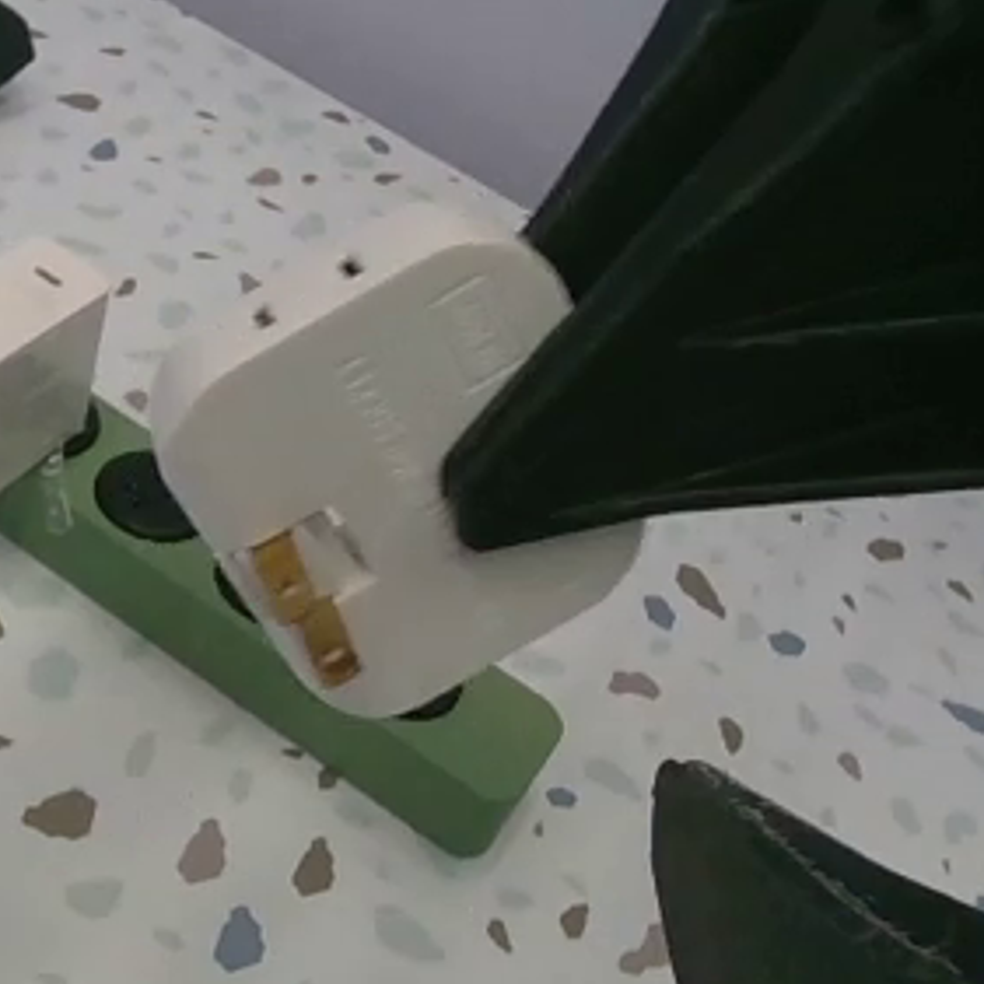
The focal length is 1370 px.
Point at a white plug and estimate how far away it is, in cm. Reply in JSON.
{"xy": [309, 411], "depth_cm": 17.3}
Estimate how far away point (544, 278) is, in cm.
17.2
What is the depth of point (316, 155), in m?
0.640
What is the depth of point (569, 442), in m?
0.178
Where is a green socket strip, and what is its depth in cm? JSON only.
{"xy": [456, 772], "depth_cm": 37.0}
